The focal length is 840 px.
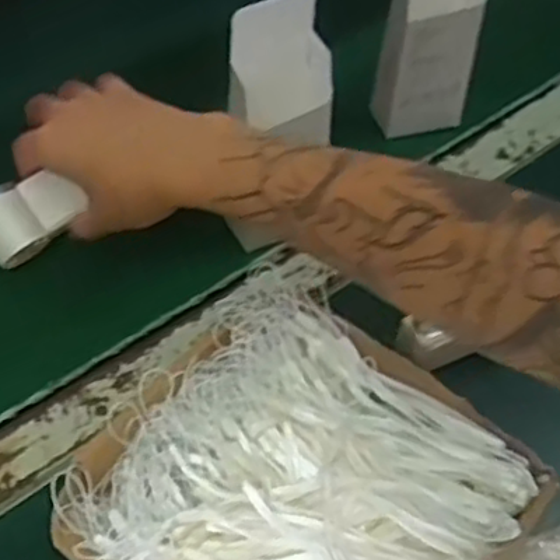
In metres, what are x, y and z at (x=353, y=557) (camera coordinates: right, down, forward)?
(0.036, 0.134, 0.398)

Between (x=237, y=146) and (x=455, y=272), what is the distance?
0.451ft

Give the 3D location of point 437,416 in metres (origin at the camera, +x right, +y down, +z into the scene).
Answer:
(0.085, 0.074, 0.457)

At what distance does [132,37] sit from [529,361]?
2.360ft

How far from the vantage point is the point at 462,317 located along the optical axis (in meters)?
0.380

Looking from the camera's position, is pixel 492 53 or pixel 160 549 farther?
pixel 492 53

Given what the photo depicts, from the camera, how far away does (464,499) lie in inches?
16.67

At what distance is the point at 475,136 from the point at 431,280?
332mm

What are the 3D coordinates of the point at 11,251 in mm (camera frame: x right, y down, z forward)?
(-173, -19, 535)

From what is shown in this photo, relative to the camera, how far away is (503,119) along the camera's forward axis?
699 millimetres

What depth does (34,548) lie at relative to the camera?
424 millimetres

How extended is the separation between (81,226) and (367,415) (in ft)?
0.723

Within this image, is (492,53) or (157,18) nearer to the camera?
(157,18)

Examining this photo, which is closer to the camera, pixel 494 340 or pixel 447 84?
pixel 494 340

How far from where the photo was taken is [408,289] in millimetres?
394

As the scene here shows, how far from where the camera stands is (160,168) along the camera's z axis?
45.3cm

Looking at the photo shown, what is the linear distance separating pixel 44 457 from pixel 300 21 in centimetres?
29.9

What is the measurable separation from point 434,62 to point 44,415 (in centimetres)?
37.0

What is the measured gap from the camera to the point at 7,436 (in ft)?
1.549

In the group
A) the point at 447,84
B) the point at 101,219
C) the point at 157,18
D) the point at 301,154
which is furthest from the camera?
the point at 157,18

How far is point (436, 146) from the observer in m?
0.675

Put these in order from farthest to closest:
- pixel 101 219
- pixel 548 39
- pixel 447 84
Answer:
pixel 548 39
pixel 447 84
pixel 101 219

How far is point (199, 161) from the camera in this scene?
1.452 feet
